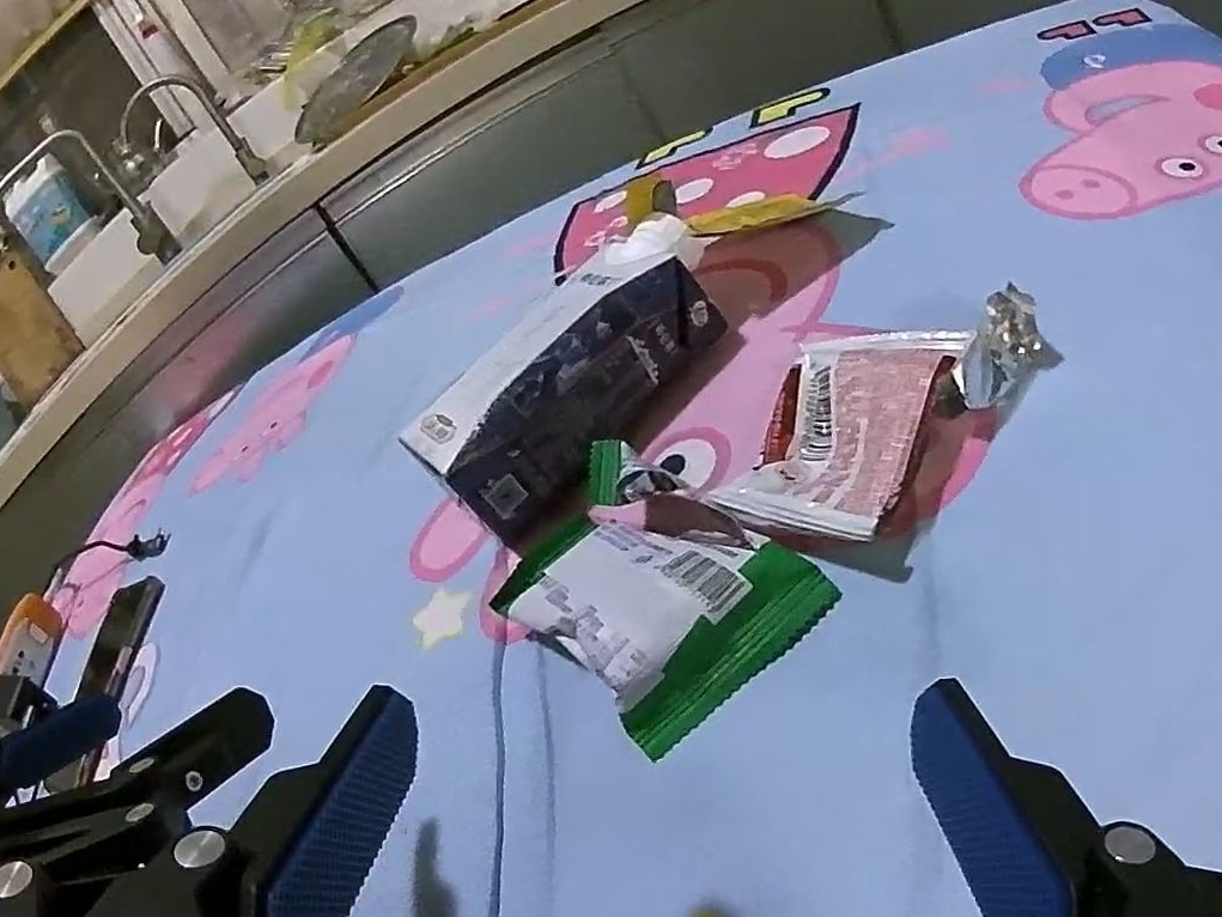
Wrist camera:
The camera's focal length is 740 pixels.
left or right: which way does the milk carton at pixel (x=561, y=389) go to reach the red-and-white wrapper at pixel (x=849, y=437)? Right
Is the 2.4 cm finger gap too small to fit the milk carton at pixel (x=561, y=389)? Yes
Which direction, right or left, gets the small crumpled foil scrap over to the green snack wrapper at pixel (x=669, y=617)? Left
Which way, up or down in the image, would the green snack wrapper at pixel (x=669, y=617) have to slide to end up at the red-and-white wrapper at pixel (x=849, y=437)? Up
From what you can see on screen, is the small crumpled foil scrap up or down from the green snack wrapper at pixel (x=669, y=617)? Up
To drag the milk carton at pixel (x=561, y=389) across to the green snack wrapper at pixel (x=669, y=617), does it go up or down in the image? Down
